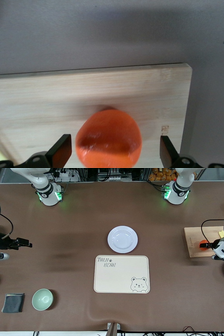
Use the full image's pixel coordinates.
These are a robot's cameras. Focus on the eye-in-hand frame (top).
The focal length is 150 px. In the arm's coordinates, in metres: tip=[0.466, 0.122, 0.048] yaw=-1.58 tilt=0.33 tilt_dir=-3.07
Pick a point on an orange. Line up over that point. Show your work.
Orange: at (109, 142)
Going straight down, the gripper lands at: (115, 143)
Error right in the picture: about -0.005 m
Error up in the picture: about 0.014 m
Picture right, in the arm's axes = (cos(yaw), sin(yaw)) = (cos(-1.58), sin(-1.58)) = (-0.009, -1.000)
Picture up, in the arm's axes = (-sin(yaw), cos(yaw)) = (1.000, -0.009)
Move = error right * picture right + error up * picture up = -0.005 * (-0.009, -1.000) + 0.014 * (1.000, -0.009) = (0.014, 0.005) m
Goal = tip + move = (0.466, 0.122) + (0.014, 0.005) = (0.480, 0.127) m
Distance to move = sqrt(0.014^2 + 0.005^2) = 0.015 m
Already lined up (within 0.02 m)? 0.015 < 0.02, so yes
